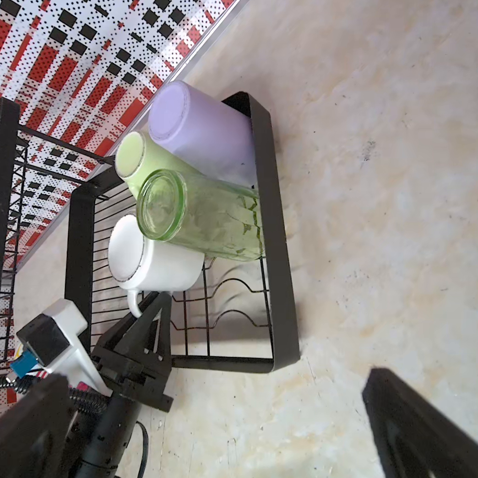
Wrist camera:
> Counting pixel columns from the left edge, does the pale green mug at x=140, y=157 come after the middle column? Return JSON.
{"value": "no"}
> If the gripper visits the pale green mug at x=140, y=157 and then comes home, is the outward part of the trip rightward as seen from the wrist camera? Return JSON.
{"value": "no"}
